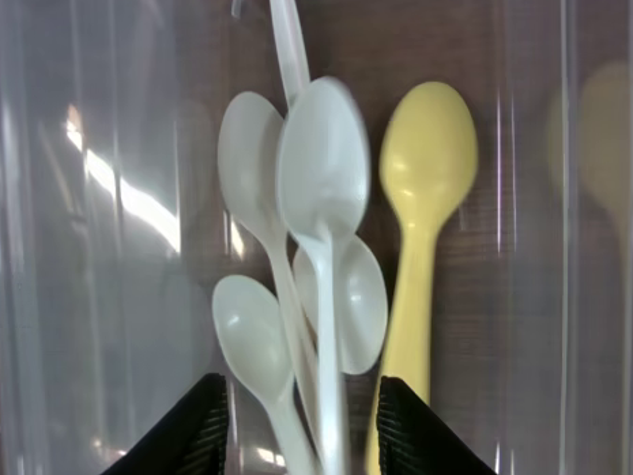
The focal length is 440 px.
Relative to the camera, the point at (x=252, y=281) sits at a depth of 7.2 inches.
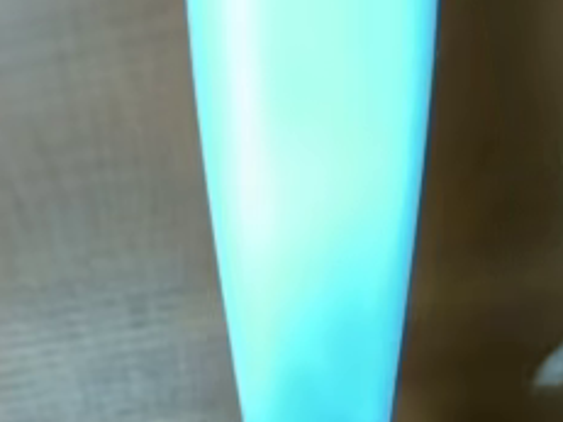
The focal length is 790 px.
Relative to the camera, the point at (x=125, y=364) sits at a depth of 5.5 inches.
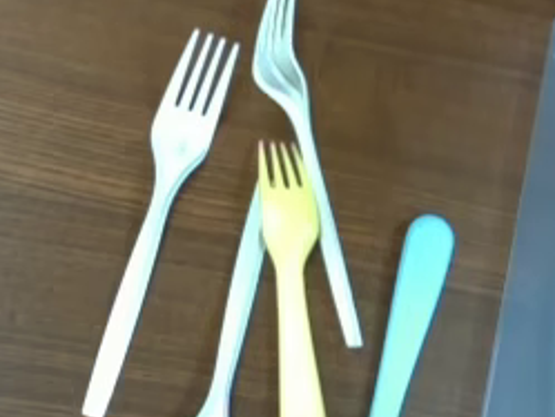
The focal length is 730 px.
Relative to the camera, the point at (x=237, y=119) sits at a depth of 13.0 inches.
